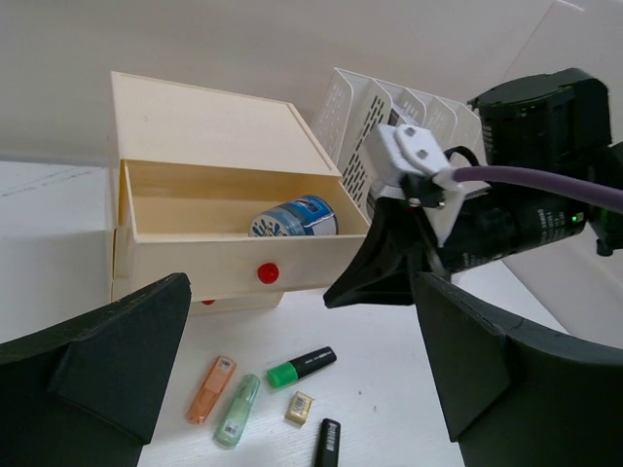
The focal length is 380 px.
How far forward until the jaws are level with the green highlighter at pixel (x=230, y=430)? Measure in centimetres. 1.5 cm.
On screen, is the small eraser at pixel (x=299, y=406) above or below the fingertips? Below.
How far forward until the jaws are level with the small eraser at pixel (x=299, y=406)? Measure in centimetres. 5.0 cm.
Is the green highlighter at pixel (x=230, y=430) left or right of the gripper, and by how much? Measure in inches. Left: 3.3 in.
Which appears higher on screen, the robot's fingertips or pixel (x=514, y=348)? The robot's fingertips.
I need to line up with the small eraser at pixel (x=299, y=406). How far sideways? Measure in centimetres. Left: 1.2 cm.
